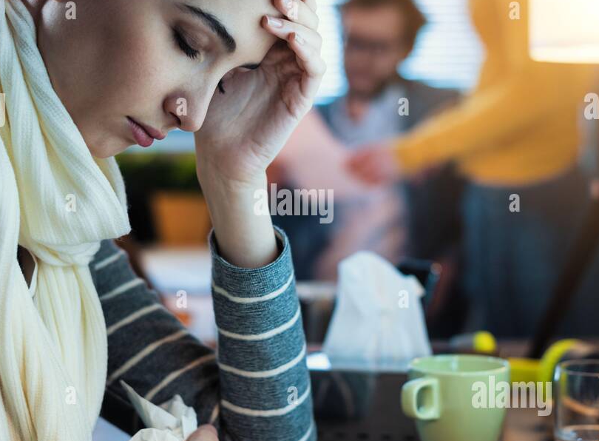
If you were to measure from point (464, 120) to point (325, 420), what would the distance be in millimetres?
2406

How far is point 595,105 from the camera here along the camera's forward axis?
3.10m

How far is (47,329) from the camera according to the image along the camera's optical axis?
2.67 ft

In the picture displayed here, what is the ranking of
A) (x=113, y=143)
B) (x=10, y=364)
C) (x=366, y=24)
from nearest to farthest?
1. (x=10, y=364)
2. (x=113, y=143)
3. (x=366, y=24)

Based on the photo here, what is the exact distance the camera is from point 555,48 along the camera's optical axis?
1500 millimetres

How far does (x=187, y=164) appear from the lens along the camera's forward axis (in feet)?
12.2

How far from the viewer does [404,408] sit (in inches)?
34.2

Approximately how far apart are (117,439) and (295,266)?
2.20 m

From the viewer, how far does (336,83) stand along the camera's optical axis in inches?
123

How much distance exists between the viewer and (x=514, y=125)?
3.23m

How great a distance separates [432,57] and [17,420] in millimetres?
2758

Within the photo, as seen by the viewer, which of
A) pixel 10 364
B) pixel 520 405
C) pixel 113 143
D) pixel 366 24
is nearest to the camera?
pixel 10 364

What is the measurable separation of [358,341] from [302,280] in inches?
86.1

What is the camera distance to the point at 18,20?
804mm

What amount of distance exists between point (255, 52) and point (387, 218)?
8.10ft

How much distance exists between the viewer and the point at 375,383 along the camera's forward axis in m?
0.97

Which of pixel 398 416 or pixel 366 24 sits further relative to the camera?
pixel 366 24

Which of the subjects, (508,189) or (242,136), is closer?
(242,136)

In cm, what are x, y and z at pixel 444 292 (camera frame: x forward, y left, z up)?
(332, -52, -26)

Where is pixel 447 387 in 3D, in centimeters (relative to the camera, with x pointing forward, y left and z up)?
(87, -14, -16)

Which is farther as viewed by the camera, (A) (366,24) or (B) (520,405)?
(A) (366,24)

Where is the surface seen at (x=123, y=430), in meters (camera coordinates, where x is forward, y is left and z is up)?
(1.03, 0.20, -0.23)

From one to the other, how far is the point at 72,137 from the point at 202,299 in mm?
2138
